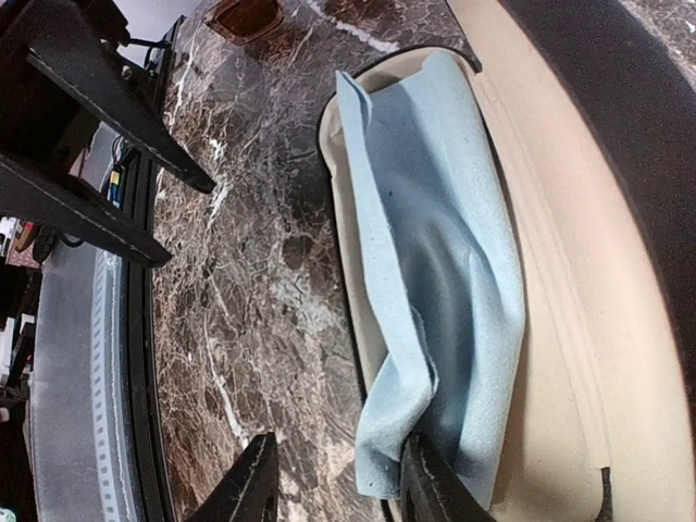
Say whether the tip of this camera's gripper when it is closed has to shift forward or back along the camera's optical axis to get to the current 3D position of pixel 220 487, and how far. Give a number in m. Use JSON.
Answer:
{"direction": "back", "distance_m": 0.028}

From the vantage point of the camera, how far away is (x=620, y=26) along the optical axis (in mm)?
92

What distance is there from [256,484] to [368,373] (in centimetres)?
5.6

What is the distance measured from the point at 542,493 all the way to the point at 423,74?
139 millimetres

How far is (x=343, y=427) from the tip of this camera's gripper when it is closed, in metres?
0.03

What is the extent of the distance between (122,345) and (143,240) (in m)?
0.19

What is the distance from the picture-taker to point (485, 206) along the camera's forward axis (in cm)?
9.7

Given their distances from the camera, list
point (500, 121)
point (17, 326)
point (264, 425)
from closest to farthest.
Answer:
point (500, 121) → point (264, 425) → point (17, 326)

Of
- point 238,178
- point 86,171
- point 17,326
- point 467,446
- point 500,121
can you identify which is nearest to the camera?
point 467,446

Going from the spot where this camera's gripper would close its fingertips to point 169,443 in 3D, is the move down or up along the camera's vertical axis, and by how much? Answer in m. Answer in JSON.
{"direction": "down", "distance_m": 0.051}

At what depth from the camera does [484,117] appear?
110 millimetres

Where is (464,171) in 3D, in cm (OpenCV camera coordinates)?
(3.7, -2.6, 10.3)

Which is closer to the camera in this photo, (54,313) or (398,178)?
(398,178)

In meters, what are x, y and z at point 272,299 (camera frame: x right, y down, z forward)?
(-0.028, 0.016, 0.159)

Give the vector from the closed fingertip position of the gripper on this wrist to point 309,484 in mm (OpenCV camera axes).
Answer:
(-11, 31, 28)

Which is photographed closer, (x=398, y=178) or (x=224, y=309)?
(x=398, y=178)

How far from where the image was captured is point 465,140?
103 millimetres

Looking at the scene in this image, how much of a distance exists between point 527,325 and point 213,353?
0.470 feet

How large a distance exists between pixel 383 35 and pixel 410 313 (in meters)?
0.15

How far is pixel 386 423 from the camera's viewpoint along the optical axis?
84 mm

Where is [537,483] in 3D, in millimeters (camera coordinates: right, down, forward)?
(54, 60, 79)

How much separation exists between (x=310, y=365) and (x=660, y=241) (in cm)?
12.4

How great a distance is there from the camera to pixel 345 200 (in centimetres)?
14.4

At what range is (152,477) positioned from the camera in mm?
184

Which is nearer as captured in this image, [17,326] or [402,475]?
[402,475]

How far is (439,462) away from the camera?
75mm

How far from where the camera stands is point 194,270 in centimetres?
20.6
